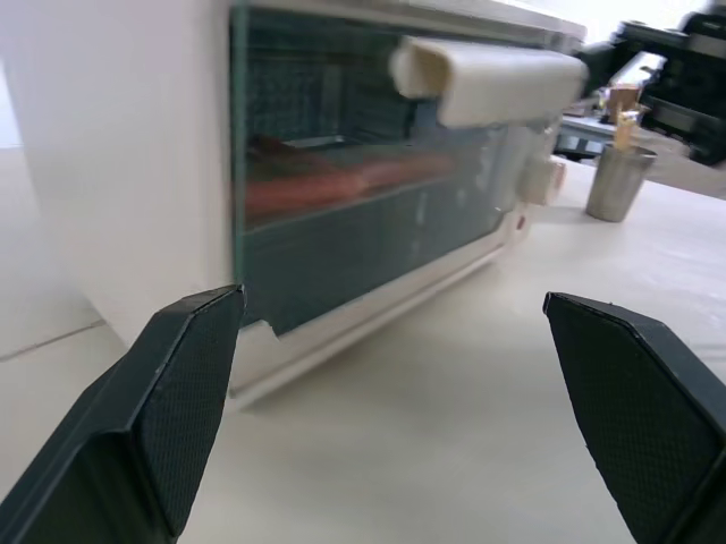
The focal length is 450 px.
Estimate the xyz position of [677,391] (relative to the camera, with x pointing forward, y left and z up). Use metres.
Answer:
(0.063, -0.045, -0.017)

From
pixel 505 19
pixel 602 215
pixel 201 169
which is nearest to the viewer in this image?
pixel 201 169

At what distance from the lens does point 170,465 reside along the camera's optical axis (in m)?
0.064

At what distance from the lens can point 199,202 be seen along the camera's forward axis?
0.426 ft

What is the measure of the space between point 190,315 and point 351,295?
0.158 meters

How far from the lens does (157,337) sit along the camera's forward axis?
6.9 centimetres

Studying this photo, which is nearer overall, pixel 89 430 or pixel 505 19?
pixel 89 430

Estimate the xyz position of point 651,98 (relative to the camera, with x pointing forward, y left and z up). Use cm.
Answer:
(22.9, -15.0, 9.2)

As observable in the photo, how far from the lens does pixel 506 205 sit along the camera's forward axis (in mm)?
343

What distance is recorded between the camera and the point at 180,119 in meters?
0.122

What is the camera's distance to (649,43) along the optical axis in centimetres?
22.9

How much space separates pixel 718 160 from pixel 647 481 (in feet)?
0.699

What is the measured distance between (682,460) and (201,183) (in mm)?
123

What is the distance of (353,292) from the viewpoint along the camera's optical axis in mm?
231

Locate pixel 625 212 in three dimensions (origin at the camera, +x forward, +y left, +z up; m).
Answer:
(0.536, -0.319, 0.075)

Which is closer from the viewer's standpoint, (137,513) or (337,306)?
(137,513)

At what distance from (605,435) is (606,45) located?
251 mm

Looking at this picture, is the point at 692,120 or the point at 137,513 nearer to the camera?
the point at 137,513

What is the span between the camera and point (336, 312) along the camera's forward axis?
0.718 feet

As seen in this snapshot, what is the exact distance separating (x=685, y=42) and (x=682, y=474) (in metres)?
0.235

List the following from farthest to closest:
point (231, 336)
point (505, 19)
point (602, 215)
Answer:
point (602, 215)
point (505, 19)
point (231, 336)

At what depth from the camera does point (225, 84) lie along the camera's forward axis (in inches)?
4.62
